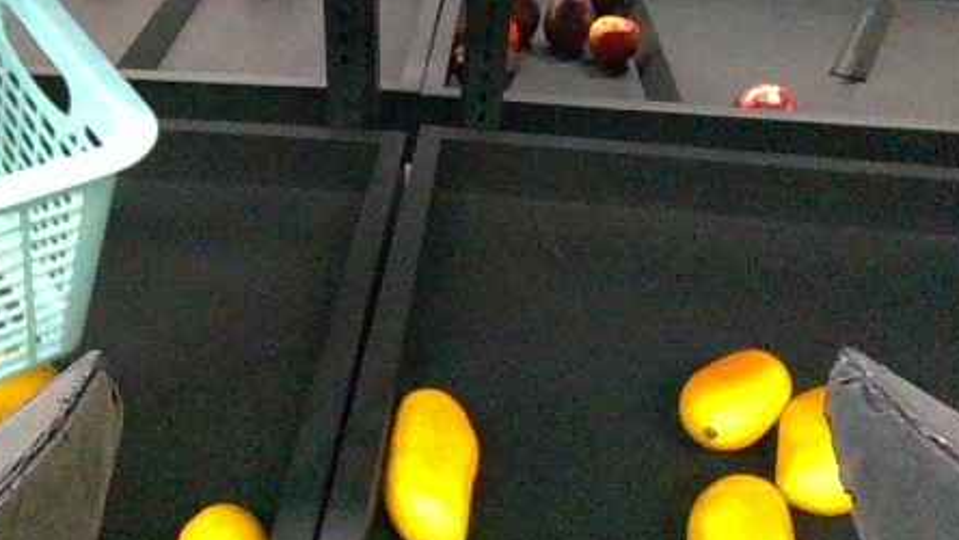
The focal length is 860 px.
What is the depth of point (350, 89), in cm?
93.6
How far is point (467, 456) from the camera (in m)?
0.594
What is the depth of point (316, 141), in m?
0.921
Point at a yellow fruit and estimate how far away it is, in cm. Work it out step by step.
Location: (433, 456)
Edge pixels: (388, 467), (473, 479)
Size in the image = sqrt((473 - 388)^2 + (479 - 467)^2) = 86 px
Physical size ≈ 5.8 cm
Depth = focal length * physical size / size in the image = 860 * 5.8 / 86 = 58.0 cm
